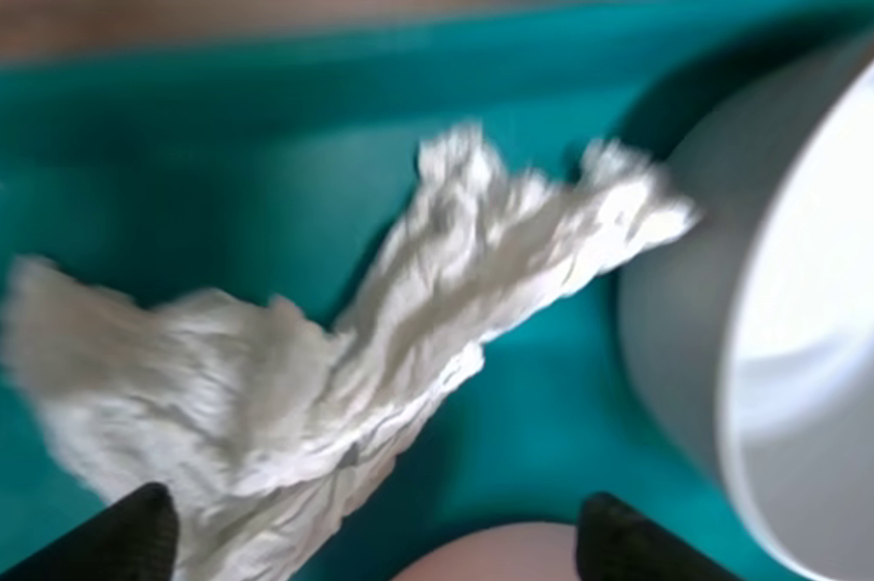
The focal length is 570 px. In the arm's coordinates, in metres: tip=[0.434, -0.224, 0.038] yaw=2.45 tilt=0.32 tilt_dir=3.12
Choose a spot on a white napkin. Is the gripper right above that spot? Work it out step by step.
White napkin: pixel (201, 394)
Spot straight below the gripper: (346, 448)
Gap right in the image ≈ -0.029 m
Gap up in the image ≈ 0.011 m
Image right, in the arm's axes = (cos(yaw), sin(yaw)) = (cos(2.45), sin(2.45)) = (-0.770, 0.638)
Image up, in the arm's axes = (-sin(yaw), cos(yaw)) = (-0.638, -0.770)
Move = gap right * image right + gap up * image up = -0.029 * (-0.770, 0.638) + 0.011 * (-0.638, -0.770) = (0.015, -0.027) m
Goal = tip + move = (0.434, -0.224) + (0.015, -0.027) = (0.449, -0.251) m
Distance to move = sqrt(0.015^2 + (-0.027)^2) = 0.031 m
Lined up (within 0.02 m)? 0.031 >= 0.02, so no
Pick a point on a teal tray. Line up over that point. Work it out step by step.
Teal tray: pixel (194, 167)
Spot straight below the gripper: (346, 448)
Gap right in the image ≈ -0.027 m
Gap up in the image ≈ 0.056 m
Image right, in the arm's axes = (cos(yaw), sin(yaw)) = (cos(2.45), sin(2.45)) = (-0.770, 0.638)
Image up, in the arm's axes = (-sin(yaw), cos(yaw)) = (-0.638, -0.770)
Move = gap right * image right + gap up * image up = -0.027 * (-0.770, 0.638) + 0.056 * (-0.638, -0.770) = (-0.015, -0.060) m
Goal = tip + move = (0.434, -0.224) + (-0.015, -0.060) = (0.419, -0.284) m
Distance to move = sqrt((-0.015)^2 + (-0.060)^2) = 0.062 m
Lined up to begin with (within 0.02 m)? 0.062 >= 0.02, so no
